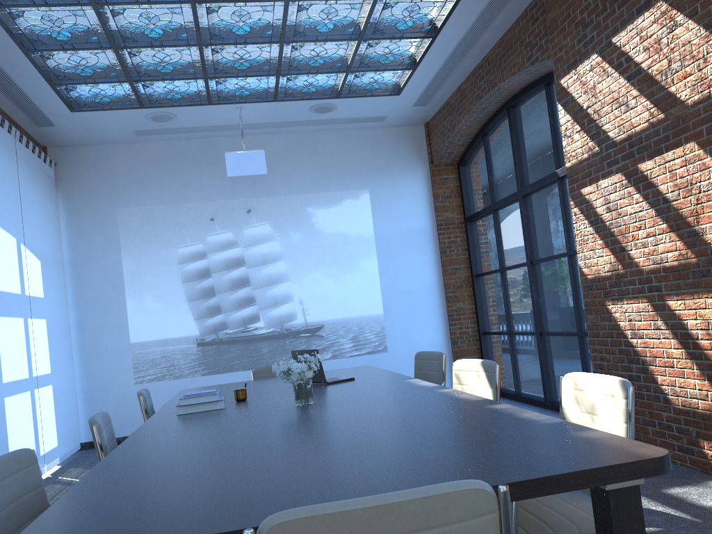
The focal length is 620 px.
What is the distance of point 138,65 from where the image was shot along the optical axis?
6096 millimetres

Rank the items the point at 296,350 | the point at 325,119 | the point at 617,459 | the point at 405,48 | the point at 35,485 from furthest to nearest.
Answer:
the point at 325,119
the point at 405,48
the point at 296,350
the point at 35,485
the point at 617,459

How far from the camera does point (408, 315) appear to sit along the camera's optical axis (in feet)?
29.0

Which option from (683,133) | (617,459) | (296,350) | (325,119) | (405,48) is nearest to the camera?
(617,459)

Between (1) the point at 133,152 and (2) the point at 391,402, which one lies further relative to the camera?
(1) the point at 133,152

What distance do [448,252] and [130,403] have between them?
15.8 ft

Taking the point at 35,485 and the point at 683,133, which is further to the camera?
the point at 683,133

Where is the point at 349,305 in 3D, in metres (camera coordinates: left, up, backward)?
(0.09, -0.20, -8.71)

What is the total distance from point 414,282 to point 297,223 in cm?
186

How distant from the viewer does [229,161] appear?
286 inches

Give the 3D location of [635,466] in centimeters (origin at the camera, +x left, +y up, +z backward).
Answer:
(-76, -48, -168)

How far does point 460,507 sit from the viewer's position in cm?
127

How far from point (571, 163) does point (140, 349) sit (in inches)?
230

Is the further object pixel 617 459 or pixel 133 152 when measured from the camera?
pixel 133 152

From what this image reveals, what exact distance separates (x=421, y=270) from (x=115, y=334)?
4283 mm

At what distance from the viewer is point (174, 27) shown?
543 cm

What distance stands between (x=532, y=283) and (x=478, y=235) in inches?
70.8

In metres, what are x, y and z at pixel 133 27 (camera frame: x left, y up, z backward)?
(1.93, 2.29, -5.35)

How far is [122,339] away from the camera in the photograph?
26.8ft

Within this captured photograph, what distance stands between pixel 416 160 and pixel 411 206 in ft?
2.24

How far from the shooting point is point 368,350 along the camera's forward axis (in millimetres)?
8717

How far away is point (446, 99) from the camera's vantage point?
8.10m

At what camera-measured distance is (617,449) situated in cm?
183
